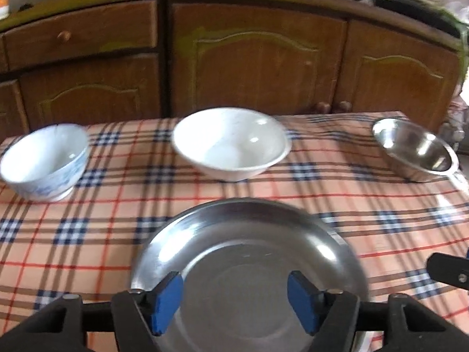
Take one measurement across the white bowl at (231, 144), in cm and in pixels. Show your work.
Actual span ≈ 15.3 cm
Edges: (172, 144), (290, 144)
Span in pixels = 290 − 172 = 118 px
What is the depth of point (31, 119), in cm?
60.9
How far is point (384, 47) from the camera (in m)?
0.552
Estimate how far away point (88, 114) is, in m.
0.631
